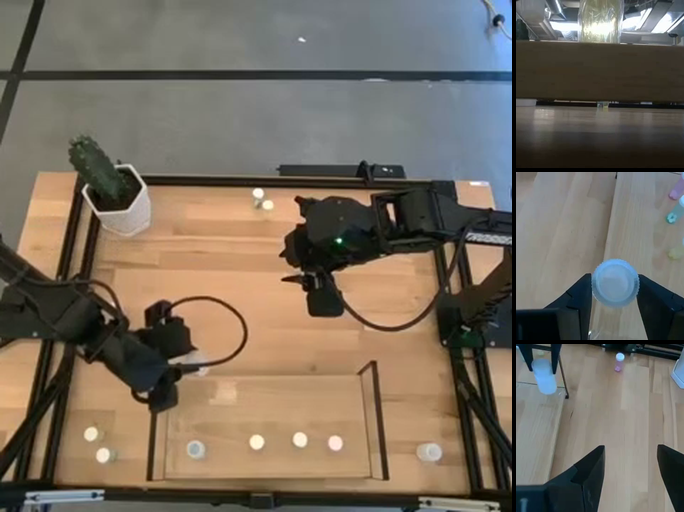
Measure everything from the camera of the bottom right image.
Input: How far into the scene is the pink bottle at (619, 357), counting from the camera?
(A) 28 inches
(B) 42 inches
(C) 18 inches
Output: C
Input: How far into the scene is the surface at (555, 384), counting from the camera?
(A) 12 inches
(B) 56 inches
(C) 122 inches
(D) 25 inches
Output: A
Input: How far into the scene is the surface at (651, 490), counting from the camera?
(A) 16 inches
(B) 61 inches
(C) 25 inches
(D) 39 inches
Output: A
Input: How far into the scene is the surface at (672, 397), counting from the camera?
(A) 9 inches
(B) 20 inches
Output: B
Input: How far into the scene is the surface at (616, 352), counting from the camera?
(A) 22 inches
(B) 11 inches
Output: A
